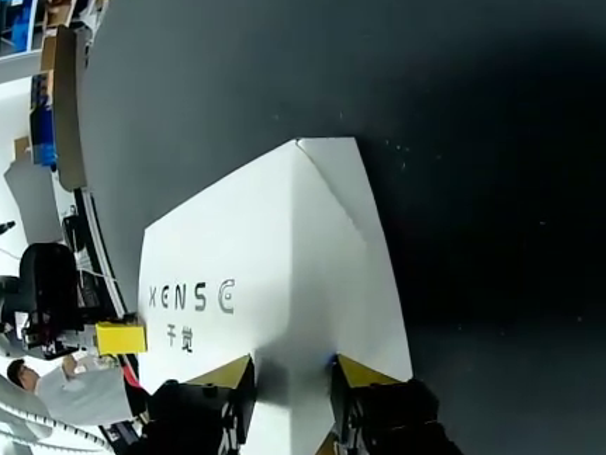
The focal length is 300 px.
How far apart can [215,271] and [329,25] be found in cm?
14.0

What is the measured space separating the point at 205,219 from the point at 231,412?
9.8cm

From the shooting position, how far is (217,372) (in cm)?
8.8

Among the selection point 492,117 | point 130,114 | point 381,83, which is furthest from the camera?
point 130,114

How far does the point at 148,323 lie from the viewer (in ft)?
0.661

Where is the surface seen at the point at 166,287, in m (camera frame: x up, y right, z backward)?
(-0.038, -0.089, -0.177)

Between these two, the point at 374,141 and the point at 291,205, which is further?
the point at 374,141

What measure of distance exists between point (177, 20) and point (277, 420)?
325 mm

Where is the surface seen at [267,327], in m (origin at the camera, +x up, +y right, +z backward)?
(-0.036, -0.013, -0.101)

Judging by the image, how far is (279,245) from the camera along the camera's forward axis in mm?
104

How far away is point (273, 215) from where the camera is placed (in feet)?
0.358

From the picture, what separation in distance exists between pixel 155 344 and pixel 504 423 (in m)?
0.239

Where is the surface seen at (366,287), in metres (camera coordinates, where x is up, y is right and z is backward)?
(-0.024, 0.026, -0.116)

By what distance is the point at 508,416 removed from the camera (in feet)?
0.352

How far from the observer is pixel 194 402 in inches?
2.64

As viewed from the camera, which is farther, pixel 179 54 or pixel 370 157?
pixel 179 54

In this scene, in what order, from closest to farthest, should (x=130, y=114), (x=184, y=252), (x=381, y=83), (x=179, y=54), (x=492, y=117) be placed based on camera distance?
(x=492, y=117) < (x=381, y=83) < (x=184, y=252) < (x=179, y=54) < (x=130, y=114)

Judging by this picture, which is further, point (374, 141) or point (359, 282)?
point (374, 141)

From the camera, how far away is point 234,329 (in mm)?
115

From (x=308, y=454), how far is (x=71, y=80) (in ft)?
7.485

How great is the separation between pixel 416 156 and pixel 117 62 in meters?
0.473

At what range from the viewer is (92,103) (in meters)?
0.495

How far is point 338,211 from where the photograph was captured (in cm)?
11.2
